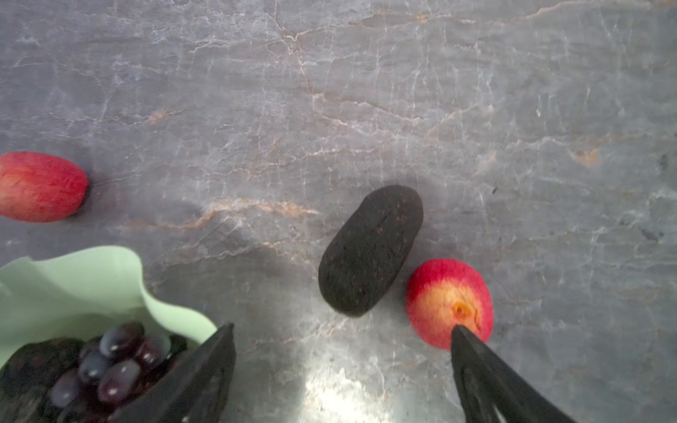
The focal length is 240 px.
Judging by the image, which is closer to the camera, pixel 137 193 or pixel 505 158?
pixel 505 158

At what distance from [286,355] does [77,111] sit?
30.9cm

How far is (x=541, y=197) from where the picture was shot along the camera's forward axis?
0.18 metres

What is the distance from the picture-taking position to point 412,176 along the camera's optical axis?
7.77 inches

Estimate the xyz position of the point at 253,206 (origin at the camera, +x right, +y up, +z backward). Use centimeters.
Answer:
(-7.5, -0.2, -20.5)

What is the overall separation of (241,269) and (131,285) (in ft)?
0.22

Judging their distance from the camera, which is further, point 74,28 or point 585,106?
point 74,28

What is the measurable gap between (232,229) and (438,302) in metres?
0.17

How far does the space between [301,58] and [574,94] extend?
0.24 meters

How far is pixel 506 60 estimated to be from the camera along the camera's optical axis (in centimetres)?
21.1

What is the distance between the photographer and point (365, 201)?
6.33 inches

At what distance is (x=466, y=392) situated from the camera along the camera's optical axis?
8.2 cm

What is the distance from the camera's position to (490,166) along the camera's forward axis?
19.3 cm

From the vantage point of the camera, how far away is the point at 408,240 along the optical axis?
151 mm

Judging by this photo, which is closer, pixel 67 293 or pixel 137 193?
pixel 67 293

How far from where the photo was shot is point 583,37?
8.20 inches

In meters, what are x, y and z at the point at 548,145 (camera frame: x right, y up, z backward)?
(0.168, 0.044, -0.193)
